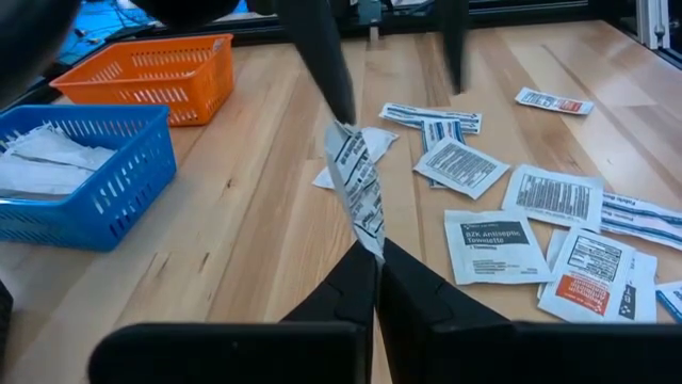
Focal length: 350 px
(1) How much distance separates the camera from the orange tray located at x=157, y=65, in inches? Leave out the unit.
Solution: 16.8
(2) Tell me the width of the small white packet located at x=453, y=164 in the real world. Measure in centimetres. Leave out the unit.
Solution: 5.5
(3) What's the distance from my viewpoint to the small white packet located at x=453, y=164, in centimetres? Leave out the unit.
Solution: 26.9
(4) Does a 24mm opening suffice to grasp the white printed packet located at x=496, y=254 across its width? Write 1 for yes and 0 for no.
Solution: 0
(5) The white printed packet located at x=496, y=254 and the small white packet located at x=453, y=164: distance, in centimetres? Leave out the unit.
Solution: 8.6
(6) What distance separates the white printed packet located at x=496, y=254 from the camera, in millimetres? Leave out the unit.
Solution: 206
